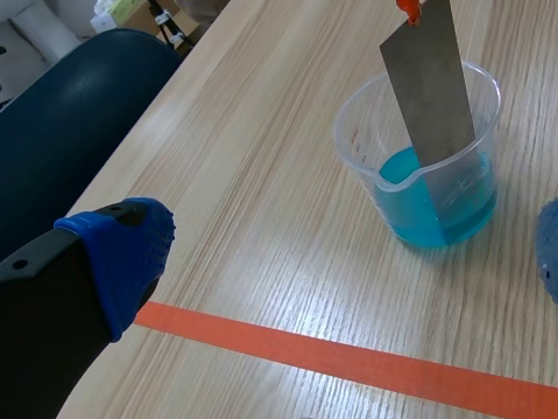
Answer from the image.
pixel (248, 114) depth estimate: 477 mm
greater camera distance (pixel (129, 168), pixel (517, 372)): pixel (129, 168)
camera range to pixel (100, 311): 94 mm
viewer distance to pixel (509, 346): 231 mm
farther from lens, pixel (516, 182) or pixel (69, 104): pixel (69, 104)
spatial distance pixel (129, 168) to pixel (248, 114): 144 mm
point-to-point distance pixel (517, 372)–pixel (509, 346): 14 mm
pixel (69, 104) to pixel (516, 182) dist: 535 mm
